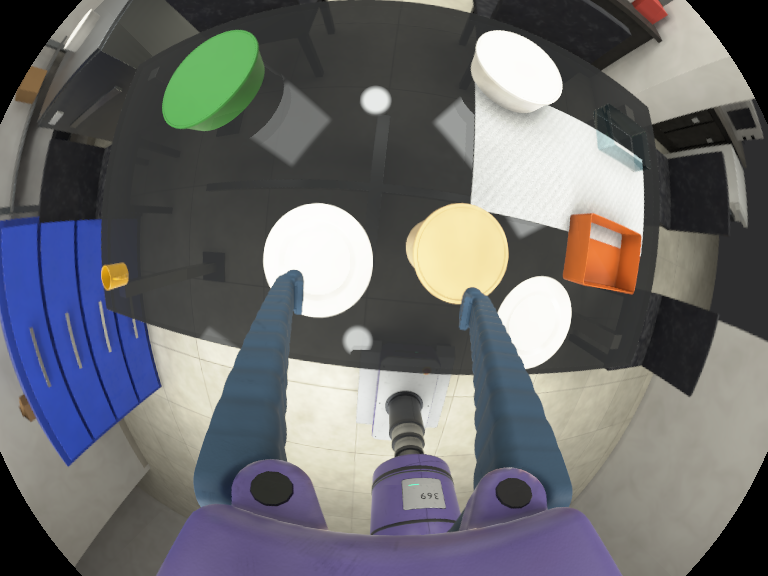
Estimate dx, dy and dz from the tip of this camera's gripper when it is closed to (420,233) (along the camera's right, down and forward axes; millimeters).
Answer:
(51, -85, 30)

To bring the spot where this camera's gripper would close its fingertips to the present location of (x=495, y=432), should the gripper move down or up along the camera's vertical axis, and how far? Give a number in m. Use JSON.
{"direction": "down", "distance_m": 0.038}

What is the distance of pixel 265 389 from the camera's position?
7.7cm

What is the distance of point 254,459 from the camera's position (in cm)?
4.7

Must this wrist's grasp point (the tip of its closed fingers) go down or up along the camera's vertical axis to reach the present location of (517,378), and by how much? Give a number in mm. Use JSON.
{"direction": "down", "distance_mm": 30}

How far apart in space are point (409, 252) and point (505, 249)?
0.585 feet

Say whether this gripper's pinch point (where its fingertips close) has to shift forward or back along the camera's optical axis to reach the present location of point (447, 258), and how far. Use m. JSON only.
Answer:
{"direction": "forward", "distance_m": 0.039}

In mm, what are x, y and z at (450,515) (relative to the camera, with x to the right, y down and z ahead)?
(188, 642, 486)

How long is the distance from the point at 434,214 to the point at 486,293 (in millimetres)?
138

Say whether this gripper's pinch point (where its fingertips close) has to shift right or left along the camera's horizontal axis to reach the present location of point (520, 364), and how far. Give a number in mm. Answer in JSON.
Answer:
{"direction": "right", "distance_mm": 72}

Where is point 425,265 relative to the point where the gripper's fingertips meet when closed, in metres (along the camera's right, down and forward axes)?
(0.059, -0.042, 0.041)

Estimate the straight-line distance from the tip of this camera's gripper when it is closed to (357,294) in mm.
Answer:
262

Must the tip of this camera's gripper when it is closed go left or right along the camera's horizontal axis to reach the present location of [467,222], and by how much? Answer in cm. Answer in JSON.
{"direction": "right", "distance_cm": 11.8}

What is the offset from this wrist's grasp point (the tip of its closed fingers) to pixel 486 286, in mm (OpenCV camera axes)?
(152, -13, 46)

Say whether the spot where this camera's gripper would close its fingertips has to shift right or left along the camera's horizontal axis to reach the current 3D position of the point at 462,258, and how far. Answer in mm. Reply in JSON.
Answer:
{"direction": "right", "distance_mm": 112}

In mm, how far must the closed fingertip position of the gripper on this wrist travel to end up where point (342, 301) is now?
277

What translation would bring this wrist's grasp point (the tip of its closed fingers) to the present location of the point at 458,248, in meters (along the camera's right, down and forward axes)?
(0.106, -0.066, 0.036)

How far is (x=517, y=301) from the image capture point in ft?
1.848

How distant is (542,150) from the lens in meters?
0.493

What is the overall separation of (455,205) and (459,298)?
0.132 m
